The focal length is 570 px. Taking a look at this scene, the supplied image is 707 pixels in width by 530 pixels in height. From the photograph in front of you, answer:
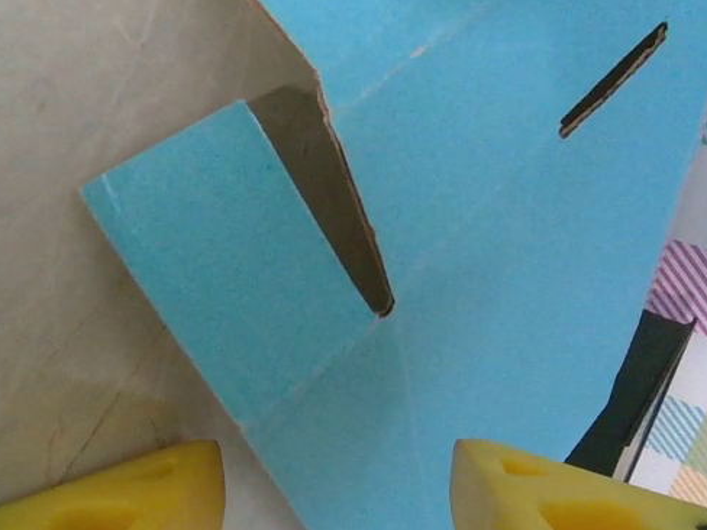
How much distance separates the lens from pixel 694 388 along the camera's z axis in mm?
558

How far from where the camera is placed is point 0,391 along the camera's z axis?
0.208 ft

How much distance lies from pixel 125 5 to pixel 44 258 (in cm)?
2.9

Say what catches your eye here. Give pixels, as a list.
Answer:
- sheet [515, 196]

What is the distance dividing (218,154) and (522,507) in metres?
0.06

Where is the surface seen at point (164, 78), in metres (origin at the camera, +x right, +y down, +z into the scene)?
(-0.022, -0.022, 0.066)

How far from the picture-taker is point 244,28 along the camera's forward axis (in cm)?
7.2

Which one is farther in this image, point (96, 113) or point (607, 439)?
point (607, 439)

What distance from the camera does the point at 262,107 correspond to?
0.261 ft

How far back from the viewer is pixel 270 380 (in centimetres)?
10.1

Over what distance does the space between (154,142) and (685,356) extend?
1.952 feet

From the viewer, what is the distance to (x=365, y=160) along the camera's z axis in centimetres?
9.9

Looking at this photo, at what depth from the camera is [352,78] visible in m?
0.09

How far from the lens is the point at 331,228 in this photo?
0.334 feet

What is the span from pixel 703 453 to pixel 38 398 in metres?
0.68

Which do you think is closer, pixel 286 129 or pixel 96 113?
pixel 96 113

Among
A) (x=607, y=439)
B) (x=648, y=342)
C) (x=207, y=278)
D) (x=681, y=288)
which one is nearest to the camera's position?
(x=207, y=278)

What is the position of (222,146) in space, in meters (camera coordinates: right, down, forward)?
(-0.018, -0.016, 0.076)
